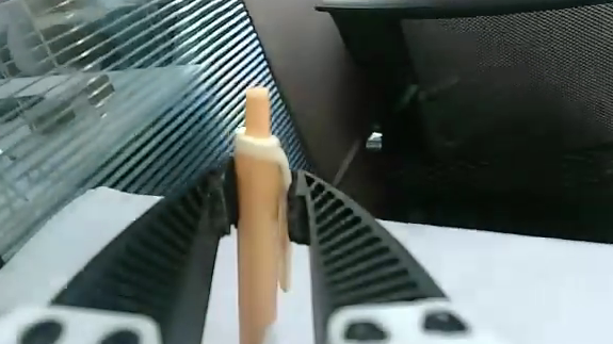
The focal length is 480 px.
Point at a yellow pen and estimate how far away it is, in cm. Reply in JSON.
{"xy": [255, 261], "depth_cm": 14.0}
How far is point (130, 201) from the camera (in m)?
0.690
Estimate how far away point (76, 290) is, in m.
0.084
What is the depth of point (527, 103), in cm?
61.2
